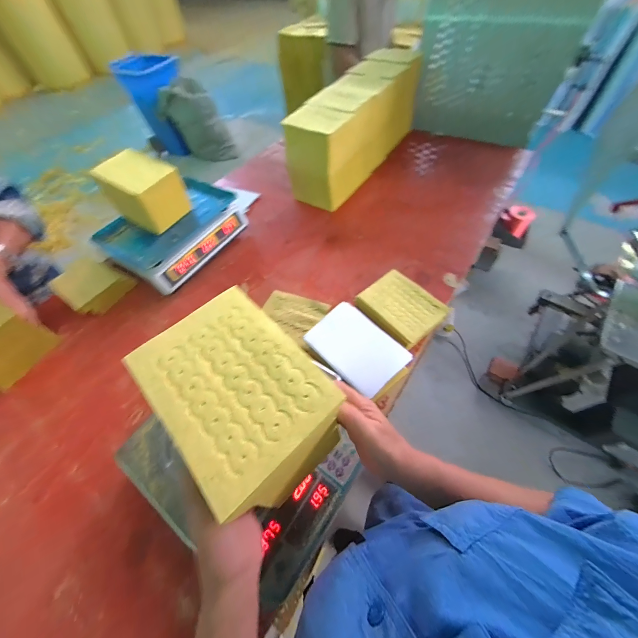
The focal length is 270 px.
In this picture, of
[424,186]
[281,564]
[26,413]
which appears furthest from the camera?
[424,186]

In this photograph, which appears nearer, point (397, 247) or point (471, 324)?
point (397, 247)

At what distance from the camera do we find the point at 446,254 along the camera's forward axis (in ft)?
2.389

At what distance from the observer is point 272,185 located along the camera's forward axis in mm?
943

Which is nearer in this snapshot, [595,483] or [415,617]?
[415,617]

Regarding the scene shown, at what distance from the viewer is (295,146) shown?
0.721 meters

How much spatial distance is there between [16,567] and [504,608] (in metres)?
0.677

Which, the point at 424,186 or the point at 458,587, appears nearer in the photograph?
the point at 458,587

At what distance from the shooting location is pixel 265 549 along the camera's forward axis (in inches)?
14.35

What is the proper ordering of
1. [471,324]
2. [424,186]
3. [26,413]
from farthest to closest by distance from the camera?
[471,324] → [424,186] → [26,413]

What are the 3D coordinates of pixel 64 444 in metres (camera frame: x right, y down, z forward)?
(-0.483, 0.237, 0.514)

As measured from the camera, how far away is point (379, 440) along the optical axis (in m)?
0.303

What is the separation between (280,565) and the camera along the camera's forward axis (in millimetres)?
368

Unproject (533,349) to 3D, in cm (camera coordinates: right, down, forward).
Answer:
(100.0, 14.2, 126.1)

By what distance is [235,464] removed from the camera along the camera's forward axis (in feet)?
0.638

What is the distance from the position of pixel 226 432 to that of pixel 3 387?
0.711 metres

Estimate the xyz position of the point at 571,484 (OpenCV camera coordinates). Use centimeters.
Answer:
(107.1, 70.0, 115.0)

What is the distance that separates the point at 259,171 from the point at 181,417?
977mm

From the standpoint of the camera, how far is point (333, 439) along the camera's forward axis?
1.185 ft

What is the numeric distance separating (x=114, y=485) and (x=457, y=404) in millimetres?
1349

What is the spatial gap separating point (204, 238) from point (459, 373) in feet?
4.324

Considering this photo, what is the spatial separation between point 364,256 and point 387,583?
2.048 feet

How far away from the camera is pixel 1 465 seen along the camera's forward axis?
511mm
